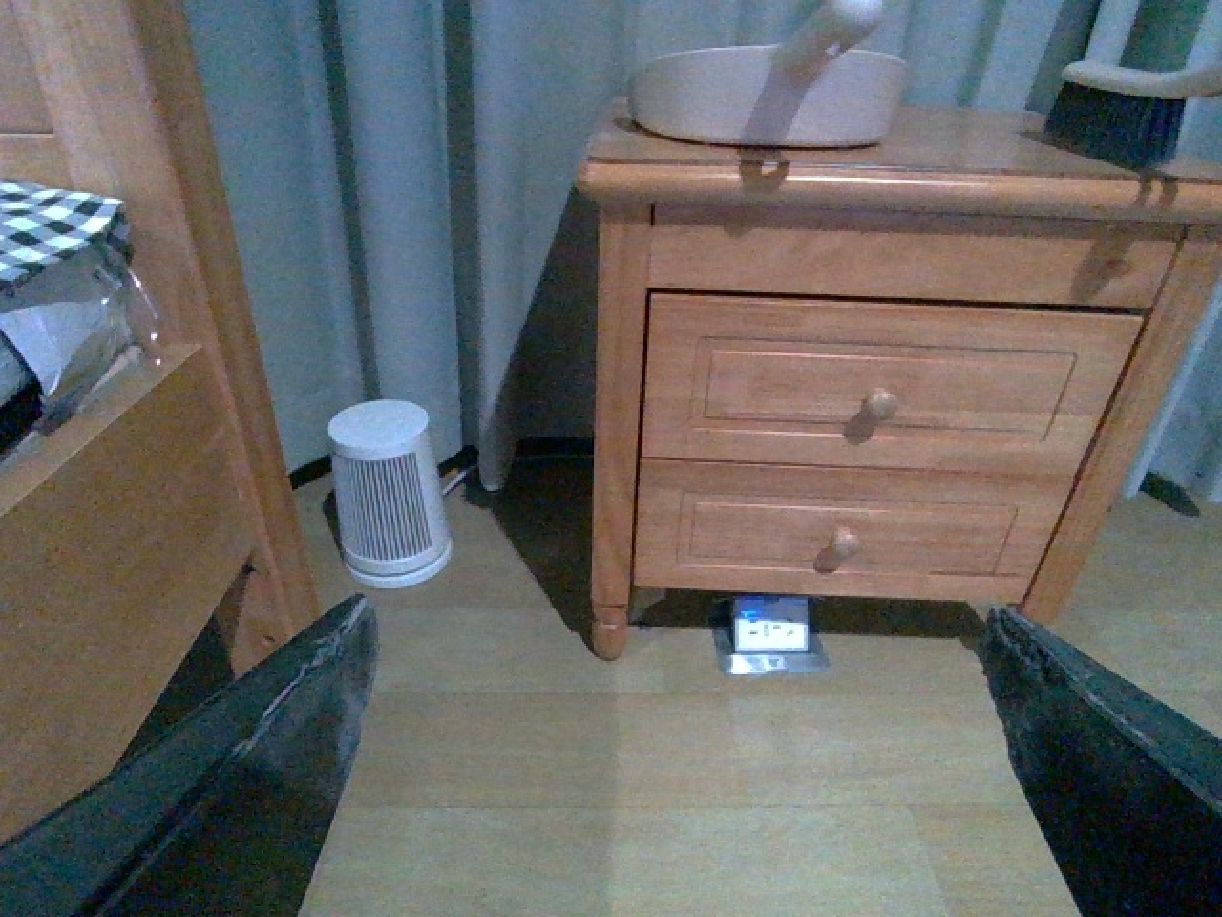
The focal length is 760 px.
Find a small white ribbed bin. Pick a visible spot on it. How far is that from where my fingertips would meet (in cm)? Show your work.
Where the fingertips would meet: pixel (676, 630), depth ≈ 10.2 cm
Small white ribbed bin: pixel (388, 490), depth ≈ 83.2 cm
Forward = object depth - fingertip depth = 83.2 - 10.2 = 73.0 cm
Right of the fingertips ≈ -25.1 cm
Down from the fingertips ≈ 0.1 cm
Total distance = √(forward² + right² + down²) = √(73.0² + (-25.1)² + 0.1²) = 77.2 cm
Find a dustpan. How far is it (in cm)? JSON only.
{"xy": [772, 90], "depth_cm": 53.6}
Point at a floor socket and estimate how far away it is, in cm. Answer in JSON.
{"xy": [772, 629], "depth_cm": 78.8}
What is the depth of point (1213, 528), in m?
0.979
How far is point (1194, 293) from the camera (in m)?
0.562
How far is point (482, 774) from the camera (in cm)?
67.8
